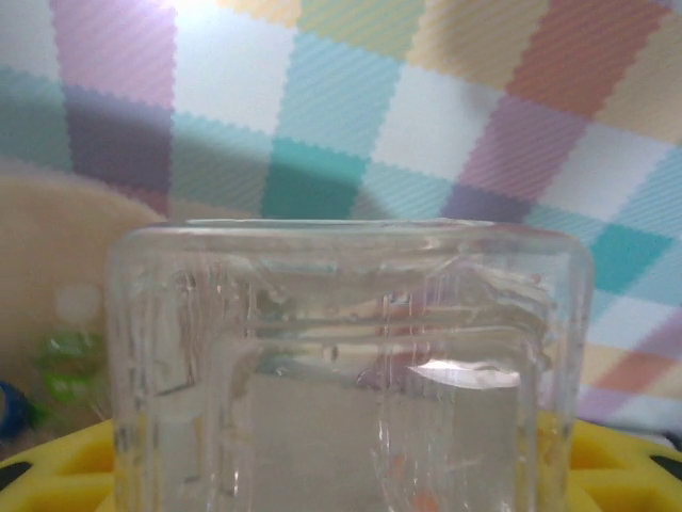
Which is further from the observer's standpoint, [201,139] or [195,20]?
[201,139]

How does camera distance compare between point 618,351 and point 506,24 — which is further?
point 618,351

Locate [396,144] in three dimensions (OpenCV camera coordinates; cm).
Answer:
(5.5, -10.1, 37.3)

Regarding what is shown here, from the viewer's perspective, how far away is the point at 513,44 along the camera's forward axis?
0.32 metres

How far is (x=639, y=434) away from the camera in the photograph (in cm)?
69.3

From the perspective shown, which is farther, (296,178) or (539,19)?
(296,178)

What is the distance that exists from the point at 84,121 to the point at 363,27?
0.25 meters

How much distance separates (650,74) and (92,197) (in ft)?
1.47

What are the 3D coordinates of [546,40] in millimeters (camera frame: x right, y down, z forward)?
(163, -168, 319)

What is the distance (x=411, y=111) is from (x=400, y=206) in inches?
3.76

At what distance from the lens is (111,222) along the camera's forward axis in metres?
0.31

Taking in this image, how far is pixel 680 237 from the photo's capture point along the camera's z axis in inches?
17.47

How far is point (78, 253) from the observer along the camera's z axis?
0.33 metres

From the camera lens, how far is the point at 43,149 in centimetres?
37.2

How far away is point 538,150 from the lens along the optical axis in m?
0.38

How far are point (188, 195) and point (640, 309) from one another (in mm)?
551

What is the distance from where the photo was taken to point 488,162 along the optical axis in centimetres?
38.6

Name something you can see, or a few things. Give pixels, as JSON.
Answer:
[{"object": "clear plastic bottle", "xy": [352, 373]}]
